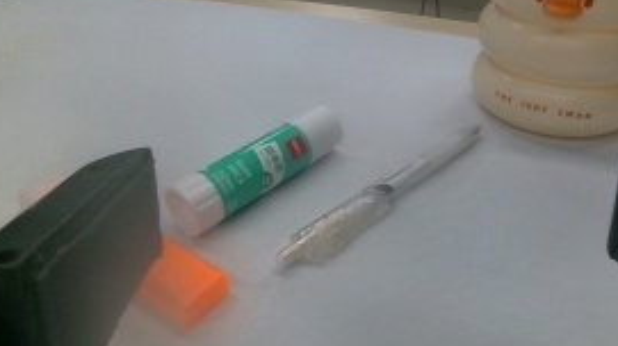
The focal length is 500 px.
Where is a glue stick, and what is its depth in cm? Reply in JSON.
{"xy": [213, 192], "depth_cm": 21.5}
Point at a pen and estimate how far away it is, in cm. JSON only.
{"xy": [320, 240], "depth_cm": 21.6}
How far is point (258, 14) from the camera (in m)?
0.492
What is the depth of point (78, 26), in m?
0.475
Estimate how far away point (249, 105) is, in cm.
32.6
